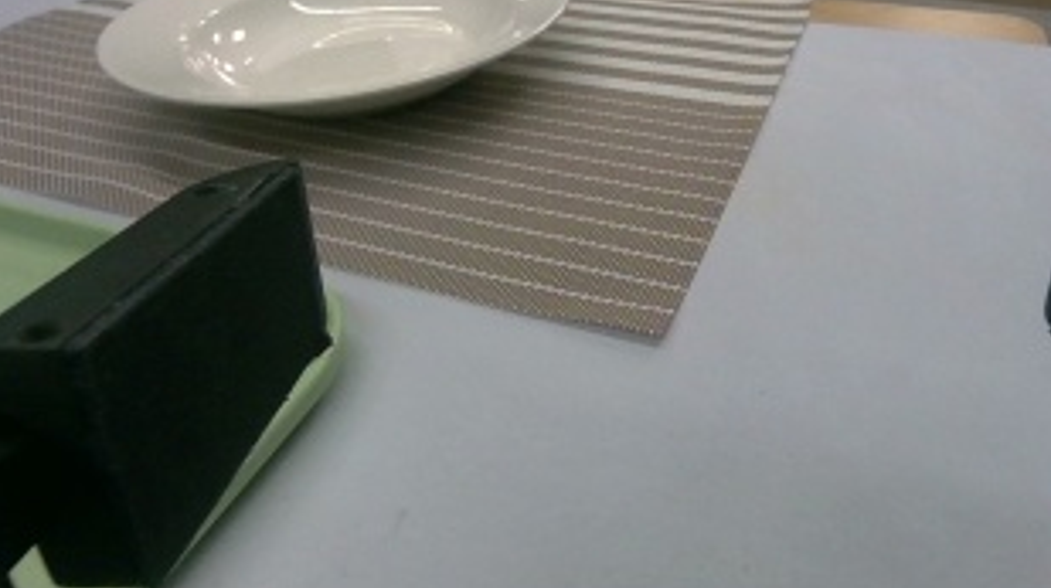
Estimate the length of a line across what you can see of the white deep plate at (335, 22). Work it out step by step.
Actual size ≈ 19.9 cm
Opposite edges: (96, 58), (565, 0)
Size in the image = √((565 - 96)² + (58 - 0)²) = 473 px
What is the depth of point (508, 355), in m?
0.21
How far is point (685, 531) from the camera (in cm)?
16.5
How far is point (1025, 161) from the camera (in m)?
0.29
